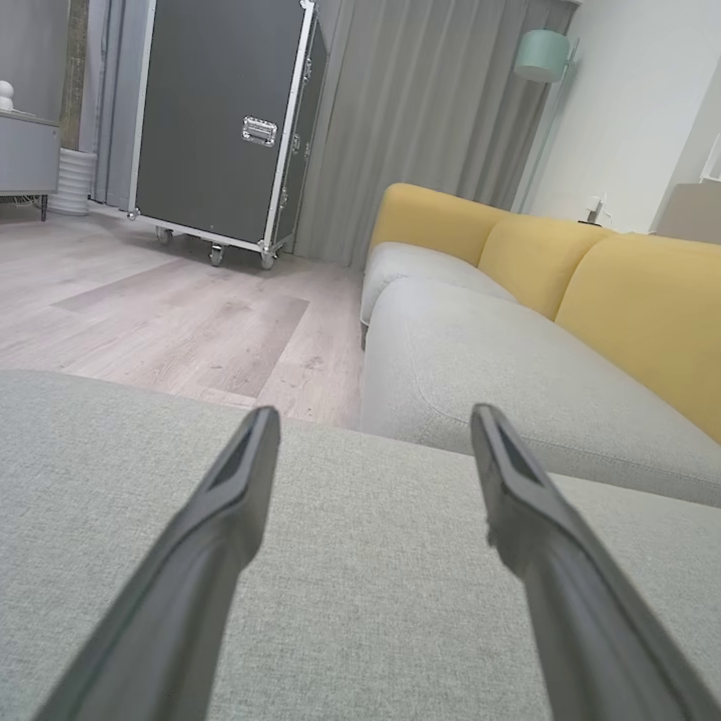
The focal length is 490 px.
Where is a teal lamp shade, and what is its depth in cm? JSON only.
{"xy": [542, 54], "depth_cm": 275.6}
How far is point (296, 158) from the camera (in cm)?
275.0
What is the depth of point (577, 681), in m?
0.057
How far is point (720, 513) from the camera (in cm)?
50.4
